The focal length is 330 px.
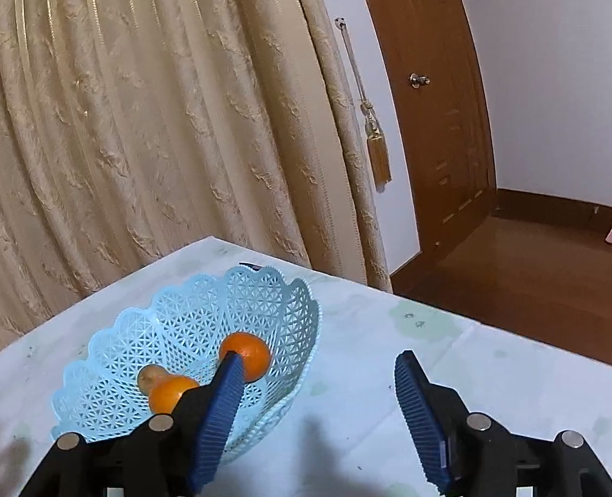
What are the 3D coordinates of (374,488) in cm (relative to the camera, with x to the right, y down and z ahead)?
(3.4, 12.1, 13.5)

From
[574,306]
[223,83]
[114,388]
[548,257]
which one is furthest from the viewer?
[548,257]

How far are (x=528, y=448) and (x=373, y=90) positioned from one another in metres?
1.358

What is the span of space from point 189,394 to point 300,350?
0.446ft

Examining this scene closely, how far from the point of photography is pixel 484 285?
4.841 ft

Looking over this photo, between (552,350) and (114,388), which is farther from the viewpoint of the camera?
(114,388)

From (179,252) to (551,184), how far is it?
7.348 feet

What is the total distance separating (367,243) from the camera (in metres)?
1.055

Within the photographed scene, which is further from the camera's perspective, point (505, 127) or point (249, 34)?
point (505, 127)

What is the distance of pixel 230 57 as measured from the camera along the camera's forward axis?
0.726 metres

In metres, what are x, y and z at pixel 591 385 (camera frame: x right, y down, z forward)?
(0.178, 0.081, 0.136)

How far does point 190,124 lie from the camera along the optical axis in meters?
0.725

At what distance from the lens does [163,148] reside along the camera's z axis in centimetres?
75.7

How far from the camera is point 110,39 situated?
1.959 feet

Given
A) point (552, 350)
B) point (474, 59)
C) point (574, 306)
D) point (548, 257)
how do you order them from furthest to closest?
point (474, 59)
point (548, 257)
point (574, 306)
point (552, 350)

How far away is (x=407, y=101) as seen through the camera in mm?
1356

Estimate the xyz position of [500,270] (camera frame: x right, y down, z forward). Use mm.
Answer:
(1029, 98, 1544)

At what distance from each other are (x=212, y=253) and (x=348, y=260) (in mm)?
579

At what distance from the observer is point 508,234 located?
1846mm

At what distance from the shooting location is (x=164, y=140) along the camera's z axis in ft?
2.473

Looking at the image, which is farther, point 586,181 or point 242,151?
point 586,181

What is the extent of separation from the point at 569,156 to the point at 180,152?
2155 millimetres

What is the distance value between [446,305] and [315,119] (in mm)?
1043
